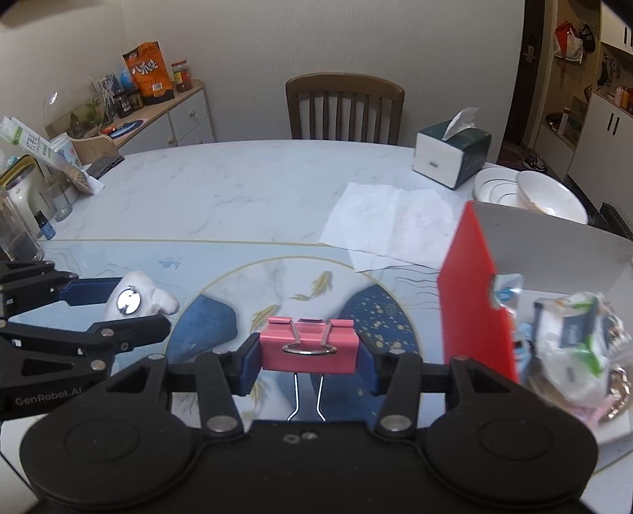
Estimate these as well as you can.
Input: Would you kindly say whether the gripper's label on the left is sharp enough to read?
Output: Yes, the lettering on the left is sharp enough to read.
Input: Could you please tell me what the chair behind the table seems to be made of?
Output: The chair seems to be made of wood.
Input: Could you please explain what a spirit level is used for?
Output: A spirit level is used to check whether a surface is perfectly horizontal or vertical.
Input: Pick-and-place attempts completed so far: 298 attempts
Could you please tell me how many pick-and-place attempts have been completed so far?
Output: So far, 298 attempts have been completed.
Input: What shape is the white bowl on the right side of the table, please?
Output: The bowl is round.
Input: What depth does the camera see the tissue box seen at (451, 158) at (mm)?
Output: 393
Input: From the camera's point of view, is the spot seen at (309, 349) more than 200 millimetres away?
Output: no
